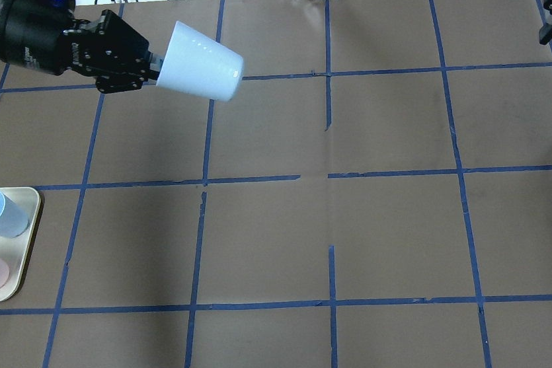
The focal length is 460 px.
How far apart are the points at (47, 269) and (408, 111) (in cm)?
74.5
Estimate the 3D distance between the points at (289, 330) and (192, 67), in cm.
46.9
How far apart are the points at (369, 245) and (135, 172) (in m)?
0.48
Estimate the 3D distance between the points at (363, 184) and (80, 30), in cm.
53.7
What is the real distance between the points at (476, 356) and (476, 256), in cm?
16.4
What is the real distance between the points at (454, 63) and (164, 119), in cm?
62.0
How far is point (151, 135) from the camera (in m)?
0.94
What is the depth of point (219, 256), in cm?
83.1
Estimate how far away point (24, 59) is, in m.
0.49
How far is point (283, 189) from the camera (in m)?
0.88
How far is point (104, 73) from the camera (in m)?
0.53
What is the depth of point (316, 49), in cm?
100.8
